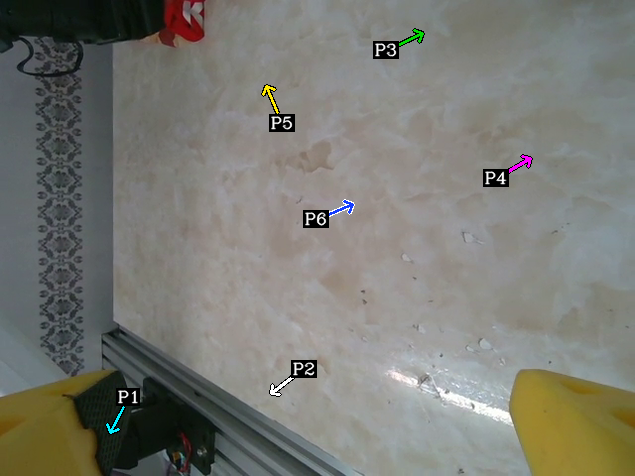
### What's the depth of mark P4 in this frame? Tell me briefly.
The depth is 0.237 m.

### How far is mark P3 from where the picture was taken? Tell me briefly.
The camera is 0.283 m from mark P3.

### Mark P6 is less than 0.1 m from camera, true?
Nope

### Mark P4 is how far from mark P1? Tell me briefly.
About 0.250 m apart.

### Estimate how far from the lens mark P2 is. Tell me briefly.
0.417 m, roughly.

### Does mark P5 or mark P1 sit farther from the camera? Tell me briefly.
Mark P5, by depth.

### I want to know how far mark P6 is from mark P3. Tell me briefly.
They're about 0.139 m apart.

